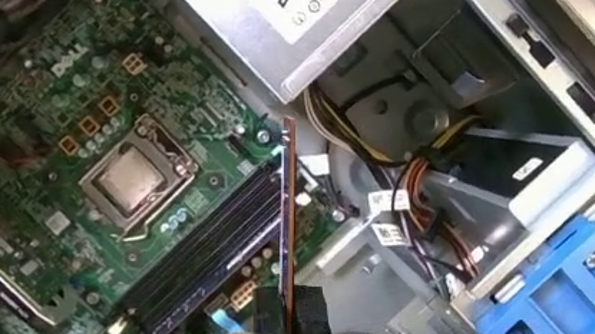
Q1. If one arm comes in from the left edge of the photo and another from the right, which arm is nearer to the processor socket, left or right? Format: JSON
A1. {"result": "left"}

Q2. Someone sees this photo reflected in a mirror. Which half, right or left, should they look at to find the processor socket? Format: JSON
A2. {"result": "right"}

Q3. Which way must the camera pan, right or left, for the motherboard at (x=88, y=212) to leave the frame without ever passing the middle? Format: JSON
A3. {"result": "right"}

